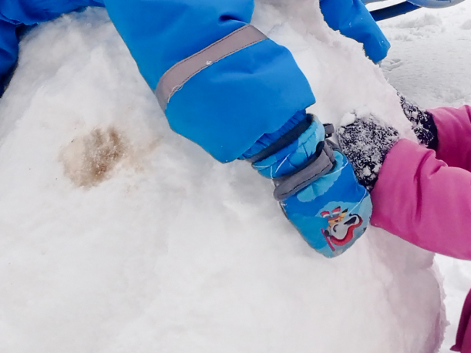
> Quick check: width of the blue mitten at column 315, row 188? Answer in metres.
~0.079 m
